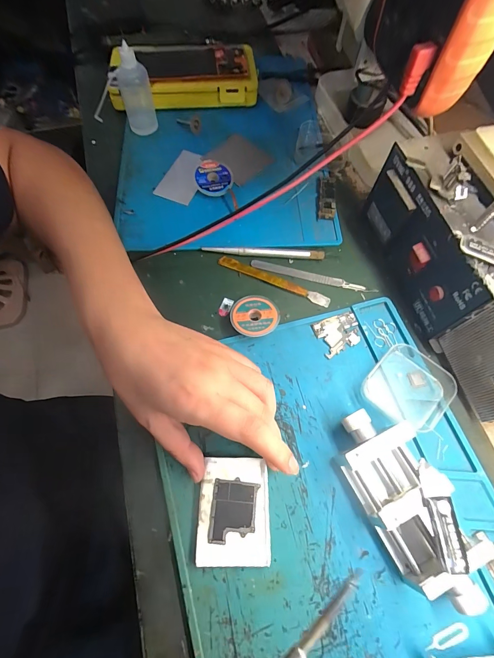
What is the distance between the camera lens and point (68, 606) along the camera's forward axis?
326 mm

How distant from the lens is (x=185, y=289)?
0.314 meters

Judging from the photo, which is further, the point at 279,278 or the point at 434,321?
the point at 279,278

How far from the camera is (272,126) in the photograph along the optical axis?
411mm

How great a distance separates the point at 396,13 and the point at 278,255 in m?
0.180

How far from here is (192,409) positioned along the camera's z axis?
190 mm

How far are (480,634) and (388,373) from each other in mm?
185

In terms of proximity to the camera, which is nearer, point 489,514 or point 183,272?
point 489,514

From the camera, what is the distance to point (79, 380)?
1.053 meters

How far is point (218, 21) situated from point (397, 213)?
1.191ft

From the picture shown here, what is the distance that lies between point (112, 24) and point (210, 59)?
139mm

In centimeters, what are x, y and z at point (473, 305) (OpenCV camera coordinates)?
(17.1, -1.6, 23.8)

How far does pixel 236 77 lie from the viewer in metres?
0.405

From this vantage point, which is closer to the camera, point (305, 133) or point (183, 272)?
point (183, 272)

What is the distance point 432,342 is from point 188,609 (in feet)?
0.960

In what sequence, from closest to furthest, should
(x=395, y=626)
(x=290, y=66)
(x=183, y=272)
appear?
(x=395, y=626)
(x=183, y=272)
(x=290, y=66)

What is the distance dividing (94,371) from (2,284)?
0.453 m

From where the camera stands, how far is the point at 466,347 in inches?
10.26

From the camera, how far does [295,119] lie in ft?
1.322

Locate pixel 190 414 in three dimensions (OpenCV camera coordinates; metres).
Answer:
(-0.036, 0.055, 0.192)

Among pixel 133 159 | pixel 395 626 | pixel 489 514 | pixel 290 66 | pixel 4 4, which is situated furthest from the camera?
pixel 4 4

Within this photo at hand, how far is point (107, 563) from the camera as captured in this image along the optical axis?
1.191 ft

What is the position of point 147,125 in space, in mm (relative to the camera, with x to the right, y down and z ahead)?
(-127, -253, 404)
